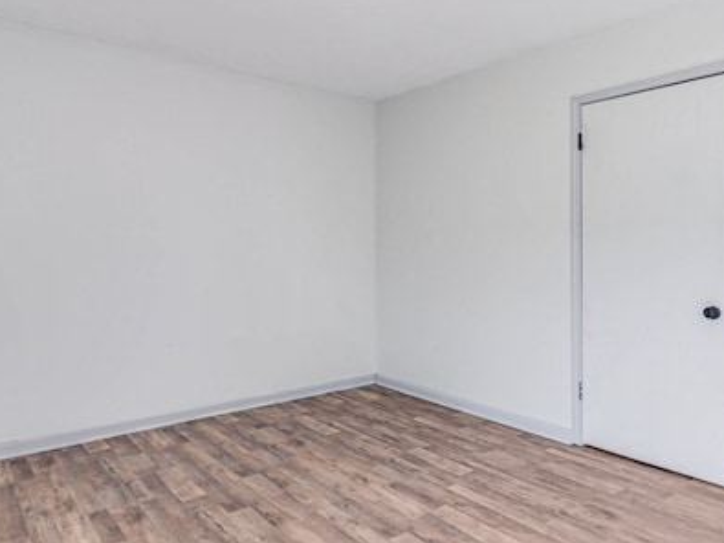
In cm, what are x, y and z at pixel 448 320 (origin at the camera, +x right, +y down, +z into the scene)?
(68, 38, 437)

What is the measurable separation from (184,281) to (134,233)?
0.47 meters

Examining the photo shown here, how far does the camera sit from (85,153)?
11.6 ft

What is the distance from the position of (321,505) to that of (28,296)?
2.15 m

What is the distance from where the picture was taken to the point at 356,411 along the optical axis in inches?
167

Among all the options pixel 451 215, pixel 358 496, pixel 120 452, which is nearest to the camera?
pixel 358 496

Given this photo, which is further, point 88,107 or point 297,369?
point 297,369

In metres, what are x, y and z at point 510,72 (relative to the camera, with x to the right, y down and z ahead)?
(1.03, -1.38, 3.80)

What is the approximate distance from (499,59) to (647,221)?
5.05 ft

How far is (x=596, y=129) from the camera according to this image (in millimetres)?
3338

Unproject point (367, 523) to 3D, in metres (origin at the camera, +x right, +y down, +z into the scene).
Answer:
(0.03, 1.14, 2.53)

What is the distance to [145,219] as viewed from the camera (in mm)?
3775

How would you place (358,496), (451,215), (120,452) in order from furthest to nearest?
(451,215) > (120,452) > (358,496)

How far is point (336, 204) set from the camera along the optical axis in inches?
190

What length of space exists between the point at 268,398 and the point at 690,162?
130 inches

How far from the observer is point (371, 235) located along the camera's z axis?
507 cm

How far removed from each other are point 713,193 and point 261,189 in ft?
9.91

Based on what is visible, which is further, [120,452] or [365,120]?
[365,120]

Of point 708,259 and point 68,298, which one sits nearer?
point 708,259

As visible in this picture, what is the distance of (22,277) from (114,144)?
1.01 m

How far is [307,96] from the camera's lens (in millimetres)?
4592

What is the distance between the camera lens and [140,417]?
3.79 metres

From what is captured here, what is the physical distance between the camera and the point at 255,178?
432 centimetres
